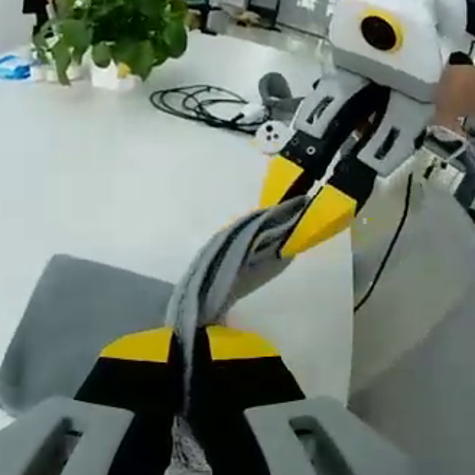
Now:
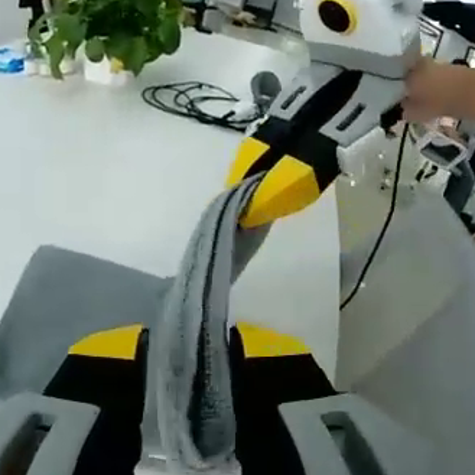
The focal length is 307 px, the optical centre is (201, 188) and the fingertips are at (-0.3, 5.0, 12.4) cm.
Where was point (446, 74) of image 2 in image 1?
[460, 78]
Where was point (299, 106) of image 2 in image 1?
[327, 121]
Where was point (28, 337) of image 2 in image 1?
[44, 345]
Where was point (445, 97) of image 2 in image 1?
[460, 102]
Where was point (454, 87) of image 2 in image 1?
[467, 90]
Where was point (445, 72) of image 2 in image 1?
[459, 77]
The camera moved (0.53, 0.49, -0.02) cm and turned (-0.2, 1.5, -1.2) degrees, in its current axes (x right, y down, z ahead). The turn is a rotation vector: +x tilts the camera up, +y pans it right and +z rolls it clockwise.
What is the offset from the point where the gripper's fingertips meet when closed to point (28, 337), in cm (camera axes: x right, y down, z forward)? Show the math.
In image 1: (44, 345)
Lens distortion: too large to triangulate
Depth: about 22.8 cm
Right of the camera: about -16.2 cm
Down from the camera: about 13.9 cm
Offset = (right, down, depth) - fingertips = (-16.2, 13.9, 22.8) - (-0.3, 5.0, 12.4) = (-15.9, 8.9, 10.4) cm
Between the fingers? no
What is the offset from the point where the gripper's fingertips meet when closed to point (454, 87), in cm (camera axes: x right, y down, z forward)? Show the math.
In image 1: (467, 90)
Lens distortion: too large to triangulate
Depth: about 16.8 cm
Right of the camera: about 19.8 cm
Down from the camera: about -7.9 cm
Offset = (right, down, depth) - fingertips = (19.8, -7.9, 16.8) - (-0.3, 5.0, 12.4) = (20.1, -12.9, 4.4) cm
Between the fingers? no
